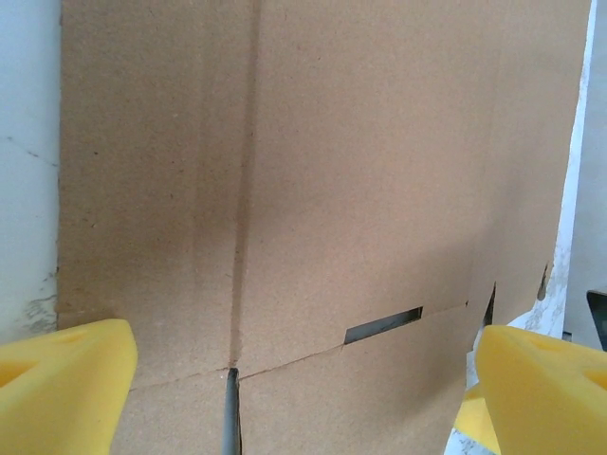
Q1. Let me know the depth of the spot at (274, 44).
A) 2.6 in
B) 4.4 in
C) 7.5 in
A1. B) 4.4 in

Q2. Ranking the spot at (604, 190) and the spot at (450, 245) by distance from the camera, which comes out farther?
A) the spot at (604, 190)
B) the spot at (450, 245)
A2. A) the spot at (604, 190)

Q3. How far is the spot at (51, 96) from me, looking through this camera?
A) 1.7 in
B) 3.1 in
C) 0.9 in
D) 5.8 in
A3. B) 3.1 in

Q4. Okay, how far behind the spot at (258, 344) does the spot at (459, 314) sit?
A) 1.1 in
B) 2.1 in
C) 4.1 in
A4. C) 4.1 in

Q5. Estimate, in the real 3D scene, the distance from the spot at (274, 44) to the spot at (258, 344).
A) 3.8 in
B) 1.7 in
C) 8.1 in
A5. A) 3.8 in

